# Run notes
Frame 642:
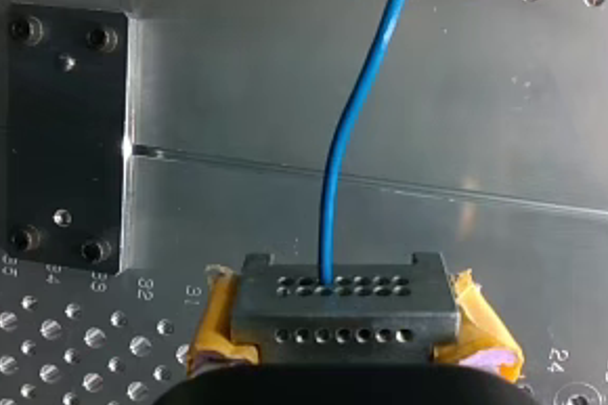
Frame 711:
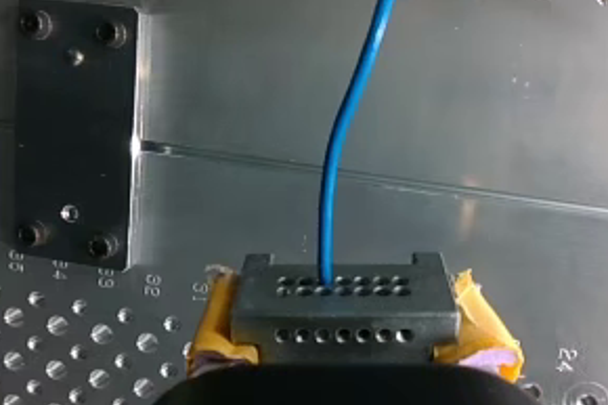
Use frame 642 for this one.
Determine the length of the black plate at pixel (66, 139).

It comes to about 3.9in.

